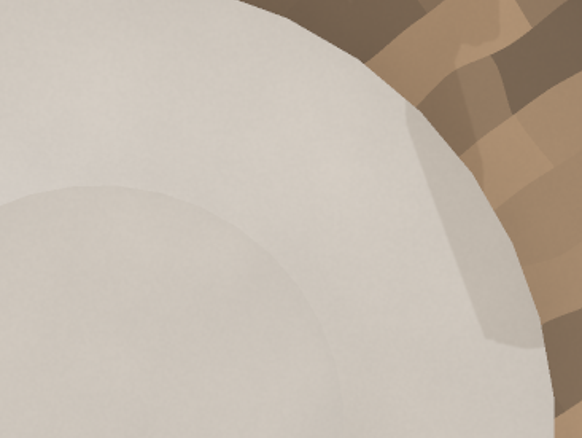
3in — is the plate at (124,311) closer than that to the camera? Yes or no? no
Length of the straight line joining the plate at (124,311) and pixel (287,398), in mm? 33
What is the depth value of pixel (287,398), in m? 0.154
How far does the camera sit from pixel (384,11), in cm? 15.8
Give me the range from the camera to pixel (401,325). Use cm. 15.0
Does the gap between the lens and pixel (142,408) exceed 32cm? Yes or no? no
